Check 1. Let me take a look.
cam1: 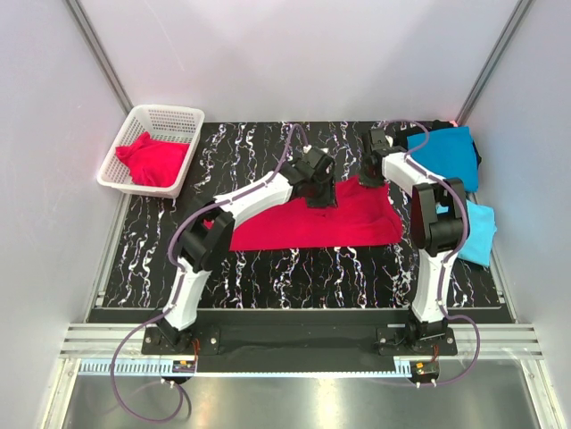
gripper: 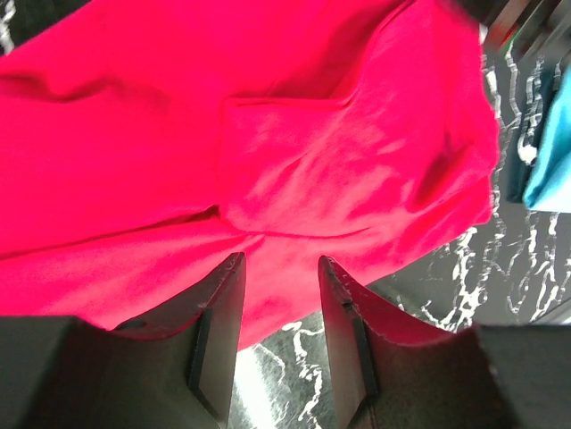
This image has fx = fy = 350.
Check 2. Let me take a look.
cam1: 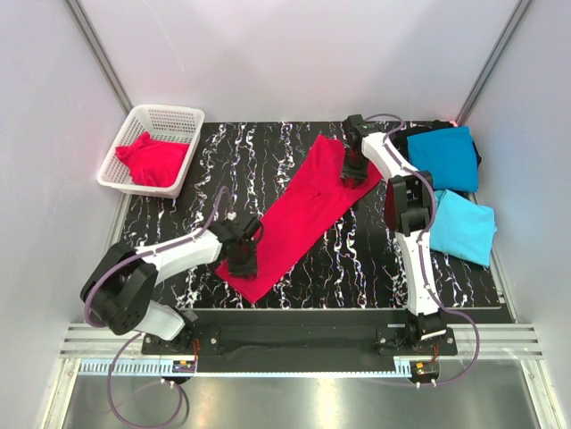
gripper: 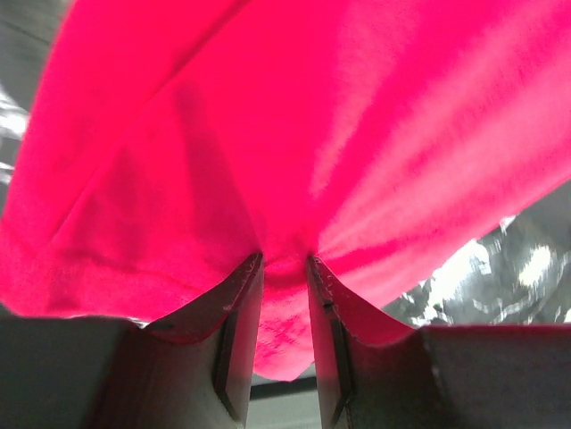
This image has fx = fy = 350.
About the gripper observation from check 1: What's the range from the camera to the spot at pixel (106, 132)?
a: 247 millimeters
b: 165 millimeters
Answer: b
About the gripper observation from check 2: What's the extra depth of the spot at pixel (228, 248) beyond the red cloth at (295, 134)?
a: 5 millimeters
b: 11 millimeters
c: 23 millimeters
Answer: c
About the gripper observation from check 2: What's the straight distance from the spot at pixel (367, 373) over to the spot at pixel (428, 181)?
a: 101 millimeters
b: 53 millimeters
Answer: a
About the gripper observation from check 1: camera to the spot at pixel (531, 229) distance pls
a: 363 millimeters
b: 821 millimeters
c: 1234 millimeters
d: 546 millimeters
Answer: a
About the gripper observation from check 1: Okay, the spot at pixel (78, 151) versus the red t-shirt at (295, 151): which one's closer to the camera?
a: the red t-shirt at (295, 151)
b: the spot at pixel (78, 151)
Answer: b
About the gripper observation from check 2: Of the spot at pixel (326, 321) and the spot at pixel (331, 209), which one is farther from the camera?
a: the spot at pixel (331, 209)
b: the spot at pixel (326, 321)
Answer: a
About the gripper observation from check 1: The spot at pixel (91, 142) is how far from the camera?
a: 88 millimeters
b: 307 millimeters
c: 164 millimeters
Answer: c
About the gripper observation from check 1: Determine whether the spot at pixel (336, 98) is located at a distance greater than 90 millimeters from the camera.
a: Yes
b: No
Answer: a
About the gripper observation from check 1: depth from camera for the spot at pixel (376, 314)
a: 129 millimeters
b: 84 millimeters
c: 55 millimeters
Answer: b
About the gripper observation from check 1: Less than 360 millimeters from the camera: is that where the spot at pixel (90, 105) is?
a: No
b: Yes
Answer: b
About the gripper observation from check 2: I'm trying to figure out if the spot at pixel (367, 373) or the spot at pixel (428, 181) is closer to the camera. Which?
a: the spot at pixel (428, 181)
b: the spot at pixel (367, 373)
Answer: b
